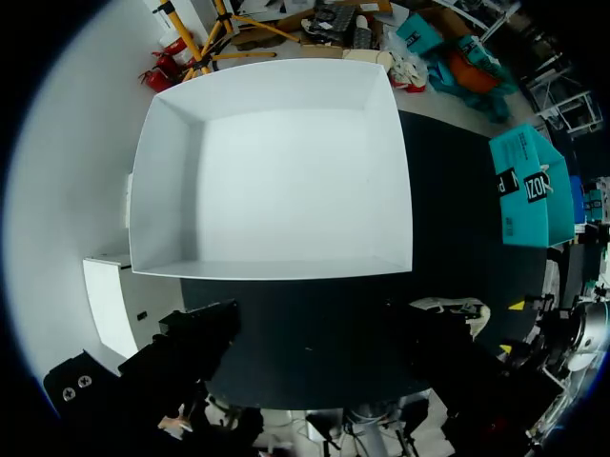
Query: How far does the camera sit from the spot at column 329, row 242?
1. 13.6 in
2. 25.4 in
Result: 1.
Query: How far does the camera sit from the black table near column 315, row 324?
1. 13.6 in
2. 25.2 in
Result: 1.
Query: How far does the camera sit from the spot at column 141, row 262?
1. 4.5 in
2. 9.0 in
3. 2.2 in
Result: 2.
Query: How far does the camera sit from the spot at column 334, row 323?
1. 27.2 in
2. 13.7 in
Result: 2.
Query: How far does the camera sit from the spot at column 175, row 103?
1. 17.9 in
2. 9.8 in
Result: 2.
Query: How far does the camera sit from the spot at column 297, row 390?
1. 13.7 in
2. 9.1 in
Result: 1.
